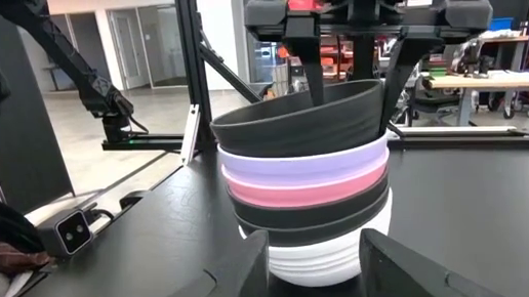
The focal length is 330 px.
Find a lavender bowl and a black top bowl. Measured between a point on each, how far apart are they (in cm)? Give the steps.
Lavender bowl: at (306, 170), depth: about 23.2 cm
Black top bowl: at (278, 128), depth: about 22.3 cm
Gap across the image: about 3.4 cm
Depth gap = 23.2 - 22.3 = 0.9 cm
Total distance = sqrt(gap across the image^2 + depth gap^2) = sqrt(3.4^2 + 0.9^2) = 3.5 cm
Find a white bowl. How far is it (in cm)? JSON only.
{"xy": [322, 264], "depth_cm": 26.5}
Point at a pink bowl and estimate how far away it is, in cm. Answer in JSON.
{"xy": [313, 195], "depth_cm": 24.0}
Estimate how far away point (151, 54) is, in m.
4.881
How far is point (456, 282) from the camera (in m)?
0.068
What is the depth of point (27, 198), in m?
2.369
